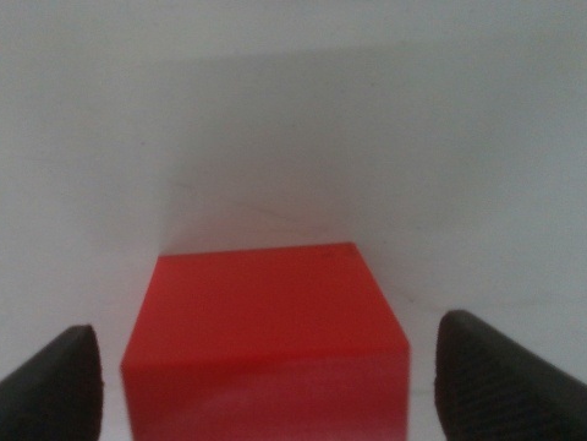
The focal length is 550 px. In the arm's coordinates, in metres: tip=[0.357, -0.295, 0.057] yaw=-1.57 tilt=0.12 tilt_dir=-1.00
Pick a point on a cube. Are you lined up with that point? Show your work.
Cube: at (265, 337)
Going straight down, the gripper lands at: (274, 365)
Error right in the picture ~ -0.002 m
Error up in the picture ~ 0.014 m
Picture right, in the arm's axes = (cos(yaw), sin(yaw)) = (cos(-1.57), sin(-1.57)) = (0.001, -1.000)
Picture up, in the arm's axes = (-sin(yaw), cos(yaw)) = (1.000, 0.001)
Move = error right * picture right + error up * picture up = -0.002 * (0.001, -1.000) + 0.014 * (1.000, 0.001) = (0.014, 0.002) m
Target = tip + move = (0.357, -0.295) + (0.014, 0.002) = (0.371, -0.293) m
Distance to move = sqrt(0.014**2 + 0.002**2) = 0.014 m
Lined up (within 0.02 m)? 0.014 < 0.02, so yes
